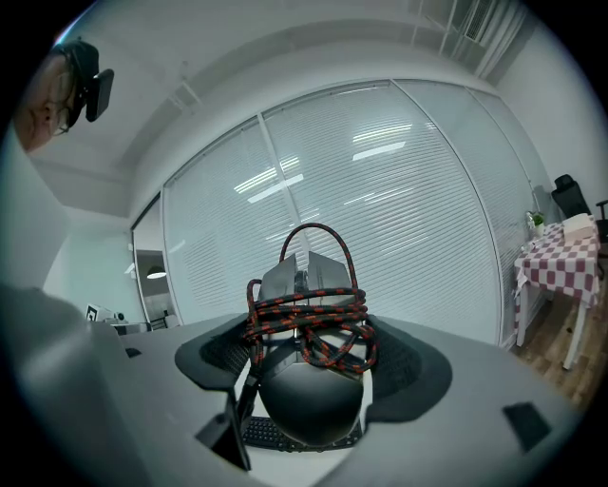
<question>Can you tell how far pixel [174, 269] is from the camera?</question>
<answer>923 mm</answer>
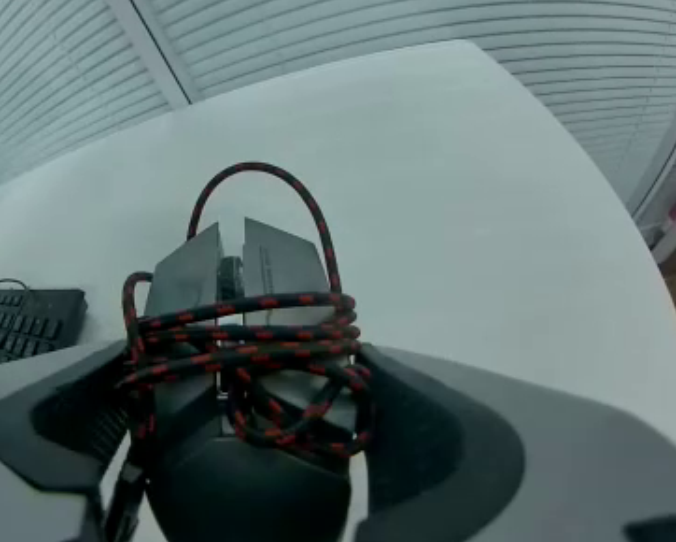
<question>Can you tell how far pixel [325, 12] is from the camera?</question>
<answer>267 mm</answer>
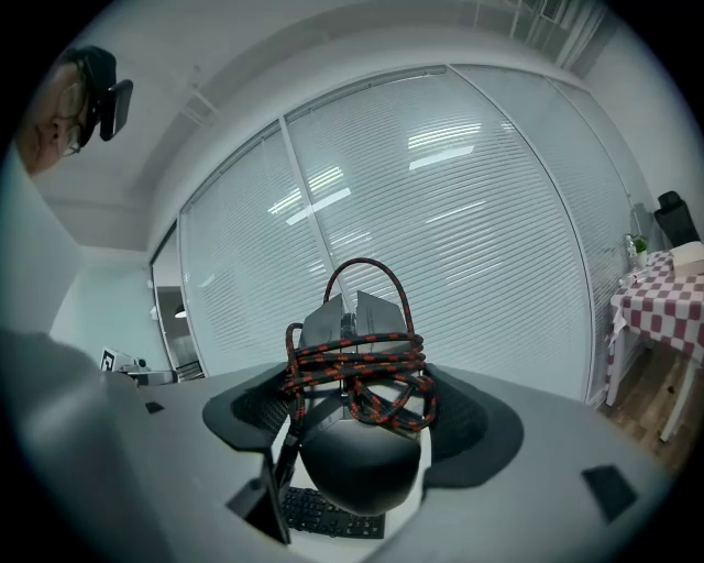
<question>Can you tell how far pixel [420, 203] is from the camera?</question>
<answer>617 mm</answer>
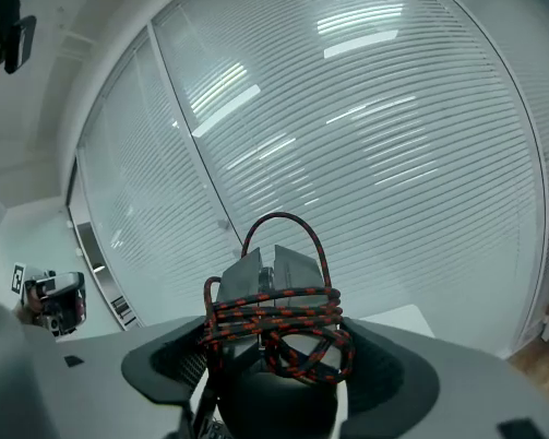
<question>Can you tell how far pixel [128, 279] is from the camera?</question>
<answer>818 mm</answer>
